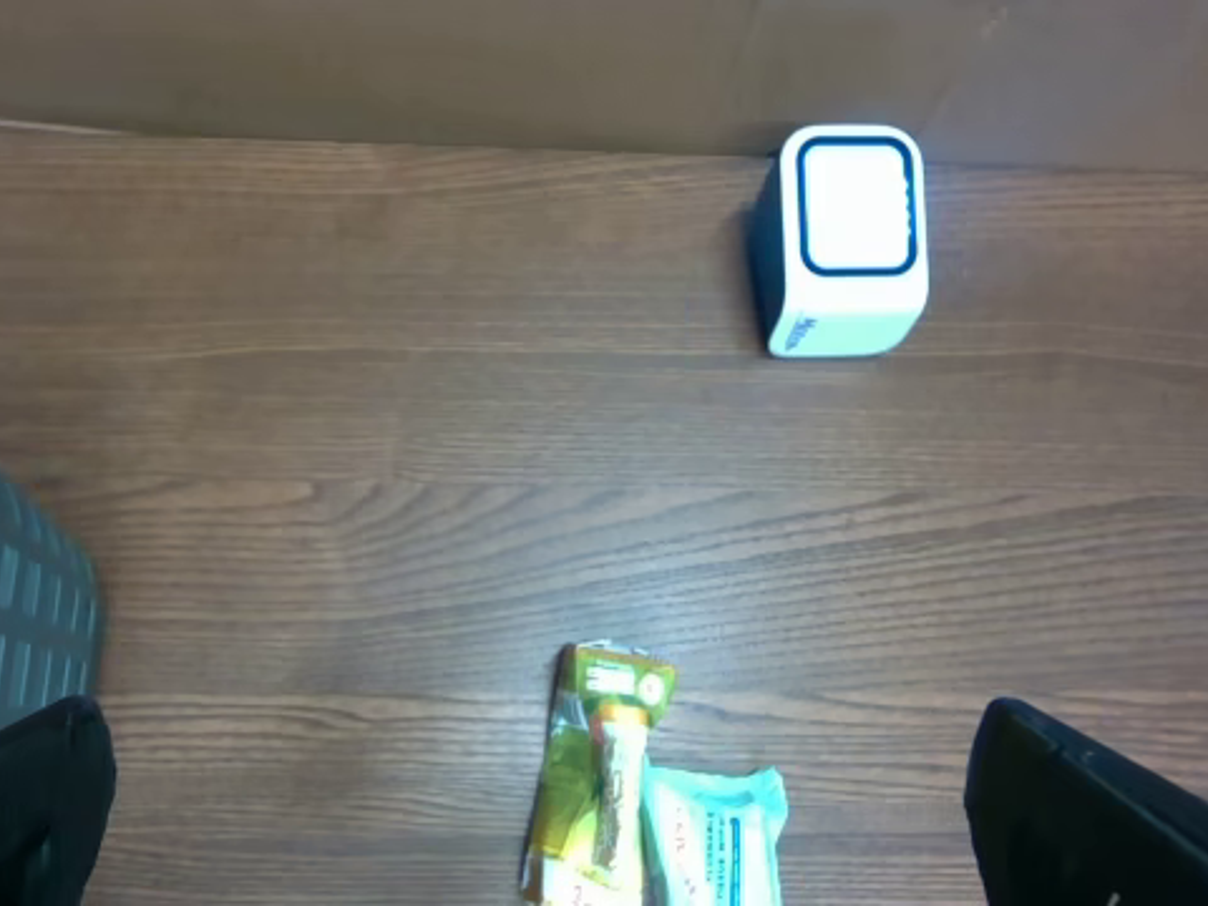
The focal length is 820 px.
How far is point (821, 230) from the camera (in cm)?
48.5
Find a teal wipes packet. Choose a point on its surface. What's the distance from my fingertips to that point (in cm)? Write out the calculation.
Where the fingertips would meet: at (521, 745), depth ≈ 9.5 cm
Teal wipes packet: at (710, 816), depth ≈ 40.6 cm
Ahead = object depth − fingertip depth = 40.6 − 9.5 = 31.1 cm
Right of the fingertips ≈ 9.1 cm
Down from the fingertips ≈ 14.6 cm
Straight-line distance = √(ahead² + right² + down²) = √(31.1² + 9.1² + 14.6²) = 35.5 cm
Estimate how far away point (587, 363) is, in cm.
52.5
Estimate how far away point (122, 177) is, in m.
0.555
